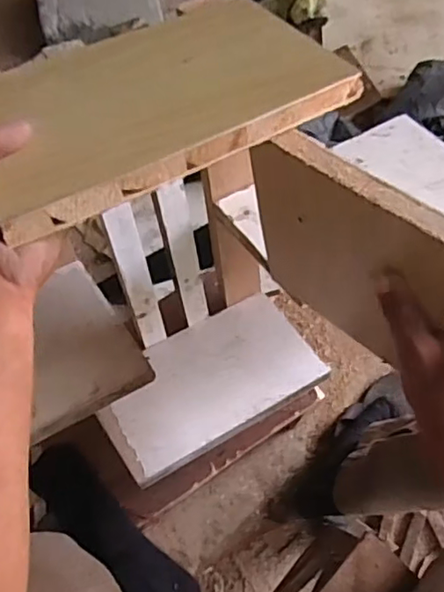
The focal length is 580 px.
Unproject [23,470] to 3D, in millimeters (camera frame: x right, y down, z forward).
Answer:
(-112, 101, 331)

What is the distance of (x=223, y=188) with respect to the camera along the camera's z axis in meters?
0.609

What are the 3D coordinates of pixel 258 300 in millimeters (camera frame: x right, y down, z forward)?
(47, 10, 715)

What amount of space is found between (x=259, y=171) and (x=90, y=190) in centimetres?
13.8

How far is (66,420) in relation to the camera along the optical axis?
468 millimetres

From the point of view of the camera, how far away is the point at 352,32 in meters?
1.164

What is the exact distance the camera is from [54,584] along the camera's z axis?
0.489m

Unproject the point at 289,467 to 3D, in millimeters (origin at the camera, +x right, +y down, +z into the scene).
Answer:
(111, 284, 913)

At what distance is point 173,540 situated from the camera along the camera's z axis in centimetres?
87.6

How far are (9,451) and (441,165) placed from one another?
1.714 feet

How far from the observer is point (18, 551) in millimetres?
313

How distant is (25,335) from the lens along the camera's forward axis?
0.347m

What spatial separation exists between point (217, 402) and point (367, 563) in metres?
0.246

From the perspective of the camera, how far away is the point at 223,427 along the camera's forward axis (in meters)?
0.617

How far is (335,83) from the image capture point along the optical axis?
1.366 ft
